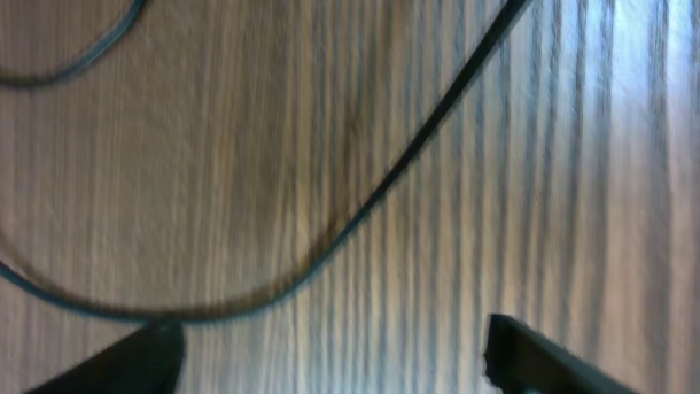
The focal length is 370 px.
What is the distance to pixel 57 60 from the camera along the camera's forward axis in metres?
0.148

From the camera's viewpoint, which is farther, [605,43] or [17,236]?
[17,236]

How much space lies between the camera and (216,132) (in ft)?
0.466

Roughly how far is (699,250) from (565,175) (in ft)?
0.161

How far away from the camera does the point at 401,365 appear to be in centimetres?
13.7

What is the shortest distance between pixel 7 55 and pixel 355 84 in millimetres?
147

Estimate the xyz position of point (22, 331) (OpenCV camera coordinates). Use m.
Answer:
(-0.139, 0.057, 0.153)

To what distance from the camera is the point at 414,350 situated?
5.36 inches

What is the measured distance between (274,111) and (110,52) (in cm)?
7.3

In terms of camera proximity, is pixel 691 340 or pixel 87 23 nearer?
pixel 691 340

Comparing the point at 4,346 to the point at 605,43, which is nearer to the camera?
the point at 605,43

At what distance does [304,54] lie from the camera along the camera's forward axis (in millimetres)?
138

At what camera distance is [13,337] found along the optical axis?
6.05 inches

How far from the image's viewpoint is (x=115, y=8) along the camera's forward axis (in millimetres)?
145

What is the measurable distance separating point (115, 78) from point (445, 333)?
162 mm

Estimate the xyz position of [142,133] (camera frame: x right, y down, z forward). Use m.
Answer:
(-0.083, -0.025, 0.145)

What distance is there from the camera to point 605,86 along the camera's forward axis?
12.7 centimetres

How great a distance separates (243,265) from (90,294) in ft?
0.223

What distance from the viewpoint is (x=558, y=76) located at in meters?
0.129

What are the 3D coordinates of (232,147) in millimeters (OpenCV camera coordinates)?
(-45, -19, 142)

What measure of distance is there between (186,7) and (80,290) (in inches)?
4.81
